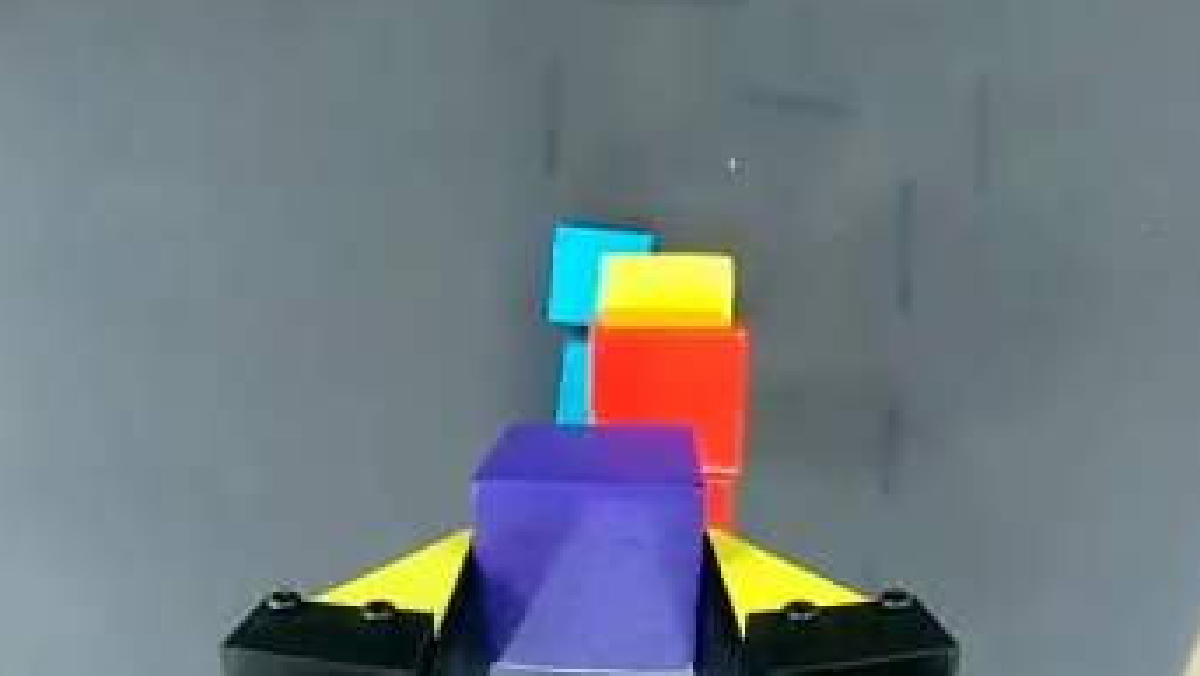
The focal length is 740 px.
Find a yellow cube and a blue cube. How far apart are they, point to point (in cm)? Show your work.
Yellow cube: pixel (652, 288), depth ≈ 16.8 cm
Blue cube: pixel (575, 271), depth ≈ 22.5 cm
Difference in the image plane ≈ 2.1 cm
Depth difference = 22.5 − 16.8 = 5.7 cm
Total distance = √(difference in the image plane² + depth difference²) = √(2.1² + 5.7²) = 6.1 cm
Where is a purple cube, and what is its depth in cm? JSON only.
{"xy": [582, 509], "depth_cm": 10.4}
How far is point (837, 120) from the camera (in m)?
0.252
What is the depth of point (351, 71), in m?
0.252
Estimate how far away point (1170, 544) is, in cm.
25.6
